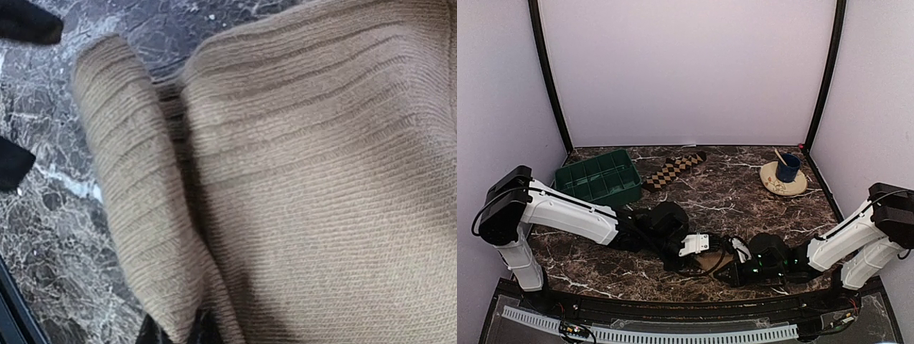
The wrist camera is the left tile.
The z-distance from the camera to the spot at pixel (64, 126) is 0.144 m.
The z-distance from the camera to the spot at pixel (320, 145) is 0.077 m.
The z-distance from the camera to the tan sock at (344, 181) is 0.074 m.
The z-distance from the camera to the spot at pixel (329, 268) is 0.073 m.
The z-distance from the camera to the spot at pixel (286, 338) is 0.077 m.
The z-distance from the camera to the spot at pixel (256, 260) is 0.083 m.
